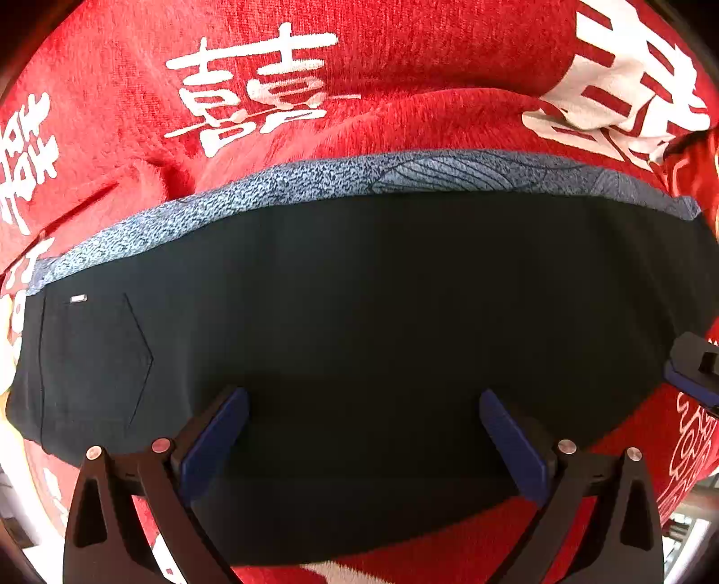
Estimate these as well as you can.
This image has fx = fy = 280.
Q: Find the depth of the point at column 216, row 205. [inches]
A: 5.3 in
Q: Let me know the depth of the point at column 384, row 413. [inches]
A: 4.4 in
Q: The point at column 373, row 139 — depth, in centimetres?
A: 16.2 cm
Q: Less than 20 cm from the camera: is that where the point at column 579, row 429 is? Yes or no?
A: Yes
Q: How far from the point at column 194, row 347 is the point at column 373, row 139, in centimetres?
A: 16.8 cm
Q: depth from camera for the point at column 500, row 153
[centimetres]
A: 12.9 cm
